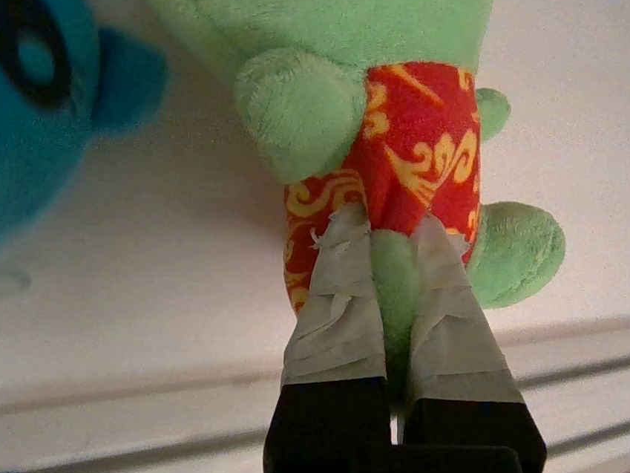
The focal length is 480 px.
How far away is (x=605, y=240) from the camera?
350 mm

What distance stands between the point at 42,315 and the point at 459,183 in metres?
0.163

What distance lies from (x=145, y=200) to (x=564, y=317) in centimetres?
28.3

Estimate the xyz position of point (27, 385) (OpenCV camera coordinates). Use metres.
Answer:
(-0.112, 0.058, 0.191)

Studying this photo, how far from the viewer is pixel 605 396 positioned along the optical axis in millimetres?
340

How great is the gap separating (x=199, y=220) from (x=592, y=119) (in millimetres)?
305

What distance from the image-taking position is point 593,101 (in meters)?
0.356

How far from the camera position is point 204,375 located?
0.219 meters

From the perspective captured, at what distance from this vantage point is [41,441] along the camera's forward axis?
0.192 m

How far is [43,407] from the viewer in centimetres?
19.3

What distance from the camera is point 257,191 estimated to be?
230mm

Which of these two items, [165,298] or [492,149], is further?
[492,149]

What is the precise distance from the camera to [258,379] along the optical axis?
9.09 inches

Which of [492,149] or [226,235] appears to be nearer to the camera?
[226,235]

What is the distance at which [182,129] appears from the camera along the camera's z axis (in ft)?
0.709

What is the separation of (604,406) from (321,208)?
1.021 feet

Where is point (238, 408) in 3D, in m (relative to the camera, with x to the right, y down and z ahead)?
(-0.035, 0.080, 0.226)

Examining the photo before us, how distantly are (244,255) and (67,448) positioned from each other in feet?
0.346

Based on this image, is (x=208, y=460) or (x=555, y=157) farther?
(x=555, y=157)

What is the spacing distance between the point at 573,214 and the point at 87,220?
0.308 meters

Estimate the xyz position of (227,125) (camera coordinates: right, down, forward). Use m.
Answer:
(-0.040, -0.051, 0.224)
